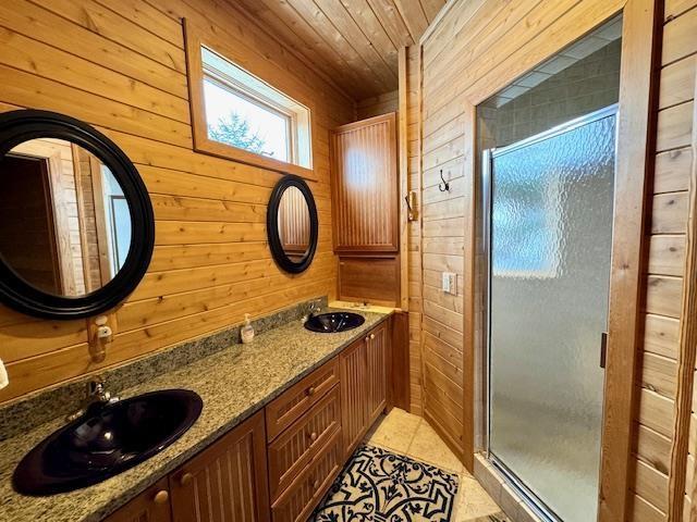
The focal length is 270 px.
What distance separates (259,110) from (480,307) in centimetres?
196

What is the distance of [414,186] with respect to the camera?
2.08m

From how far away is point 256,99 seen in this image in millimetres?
1900

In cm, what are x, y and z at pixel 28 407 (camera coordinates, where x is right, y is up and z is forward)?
(-104, -48, 89)

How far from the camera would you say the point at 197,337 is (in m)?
1.41

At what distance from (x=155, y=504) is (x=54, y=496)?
22cm

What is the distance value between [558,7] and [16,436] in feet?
7.78

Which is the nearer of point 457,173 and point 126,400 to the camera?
point 126,400

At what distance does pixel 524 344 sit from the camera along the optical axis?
4.47ft

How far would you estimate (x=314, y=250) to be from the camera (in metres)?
2.26

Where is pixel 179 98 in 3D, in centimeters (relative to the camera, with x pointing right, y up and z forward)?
(-82, 79, 133)

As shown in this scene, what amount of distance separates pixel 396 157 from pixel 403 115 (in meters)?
0.29

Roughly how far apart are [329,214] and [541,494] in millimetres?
2222

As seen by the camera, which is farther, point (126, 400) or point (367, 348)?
point (367, 348)

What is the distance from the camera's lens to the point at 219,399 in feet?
3.40

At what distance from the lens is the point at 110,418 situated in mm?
980

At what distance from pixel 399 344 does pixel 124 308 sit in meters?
1.80

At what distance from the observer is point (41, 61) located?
0.94 meters

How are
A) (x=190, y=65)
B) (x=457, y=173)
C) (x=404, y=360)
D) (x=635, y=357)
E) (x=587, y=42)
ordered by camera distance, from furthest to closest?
(x=404, y=360) → (x=457, y=173) → (x=190, y=65) → (x=587, y=42) → (x=635, y=357)

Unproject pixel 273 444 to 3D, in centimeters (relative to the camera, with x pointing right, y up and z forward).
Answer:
(-31, -75, 112)

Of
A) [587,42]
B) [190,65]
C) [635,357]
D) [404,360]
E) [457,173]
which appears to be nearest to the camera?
[635,357]

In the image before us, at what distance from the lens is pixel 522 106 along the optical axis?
1764mm
